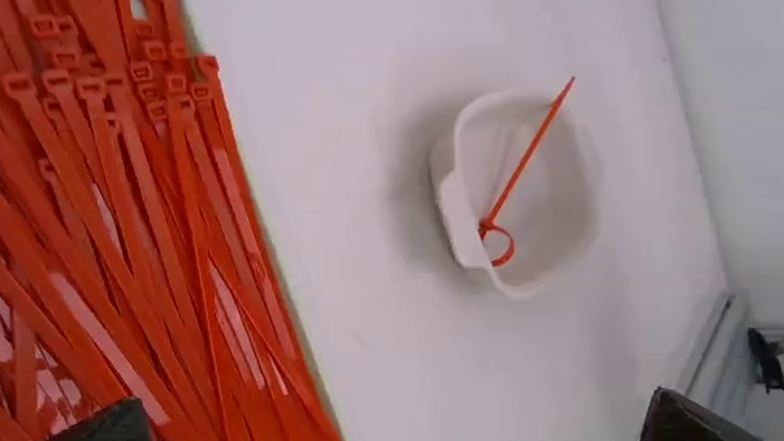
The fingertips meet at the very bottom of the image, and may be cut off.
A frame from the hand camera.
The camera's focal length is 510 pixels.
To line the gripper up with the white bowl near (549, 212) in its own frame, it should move 14.0 centimetres to the right and 11.1 centimetres down.
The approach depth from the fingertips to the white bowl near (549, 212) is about 35.4 centimetres.
